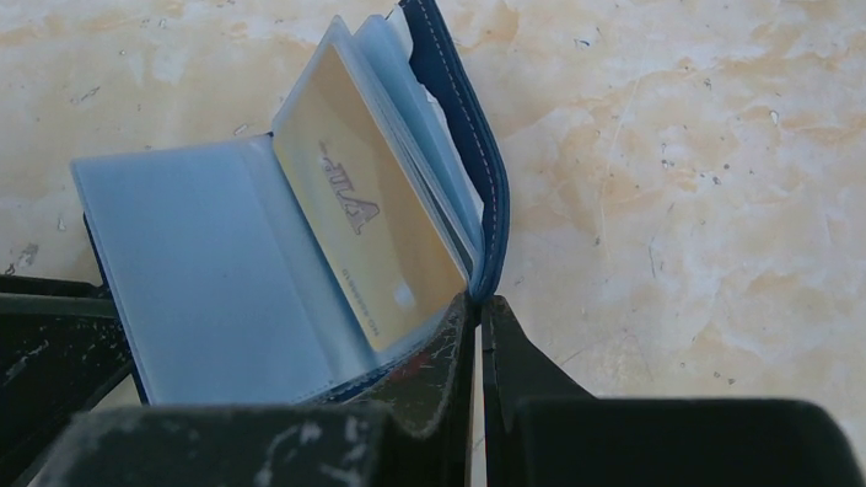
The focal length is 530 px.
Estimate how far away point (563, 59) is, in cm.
21.9
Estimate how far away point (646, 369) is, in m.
0.189
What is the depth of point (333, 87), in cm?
16.6
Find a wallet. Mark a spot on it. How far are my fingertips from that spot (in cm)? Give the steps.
Where the fingertips would meet: at (483, 305), depth ~ 14.9 cm
Wallet: at (292, 241), depth ~ 18.7 cm
Ahead = object depth - fingertip depth = 18.7 - 14.9 = 3.8 cm
Right of the fingertips ~ -6.9 cm
Down from the fingertips ~ -1.7 cm
Distance = sqrt(ahead**2 + right**2 + down**2) = sqrt(3.8**2 + (-6.9)**2 + (-1.7)**2) = 8.1 cm
